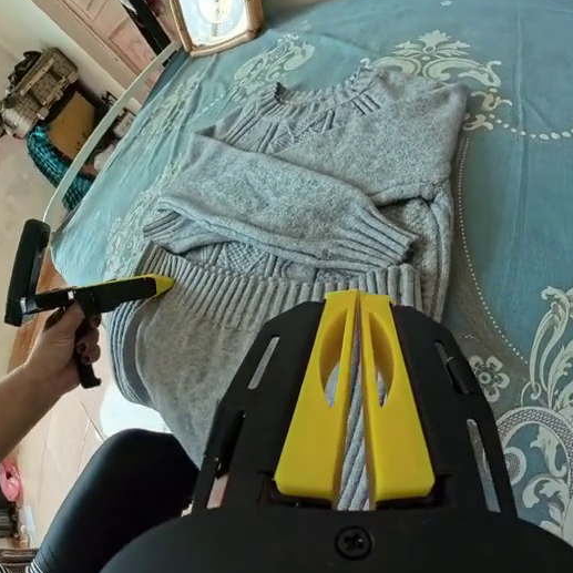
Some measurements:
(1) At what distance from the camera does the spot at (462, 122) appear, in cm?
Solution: About 36.0 centimetres.
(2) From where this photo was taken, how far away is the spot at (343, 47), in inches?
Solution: About 23.1 inches.
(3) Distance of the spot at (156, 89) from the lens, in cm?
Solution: About 111.8 centimetres.
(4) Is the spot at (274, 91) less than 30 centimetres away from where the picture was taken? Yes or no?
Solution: No.
